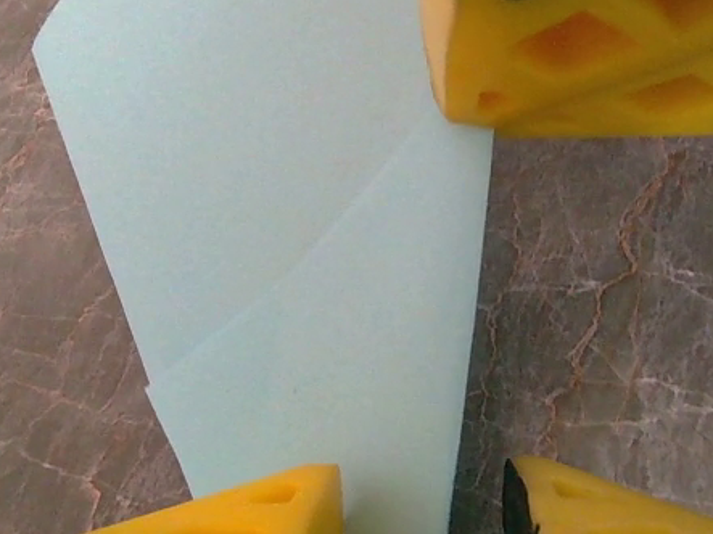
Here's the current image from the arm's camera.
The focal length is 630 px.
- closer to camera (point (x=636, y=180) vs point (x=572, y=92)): Point (x=572, y=92)
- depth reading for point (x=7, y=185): 19 centimetres
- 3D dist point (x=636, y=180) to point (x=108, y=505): 14 centimetres
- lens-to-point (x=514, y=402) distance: 13 centimetres
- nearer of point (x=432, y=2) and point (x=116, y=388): Point (x=432, y=2)
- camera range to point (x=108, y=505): 14 centimetres
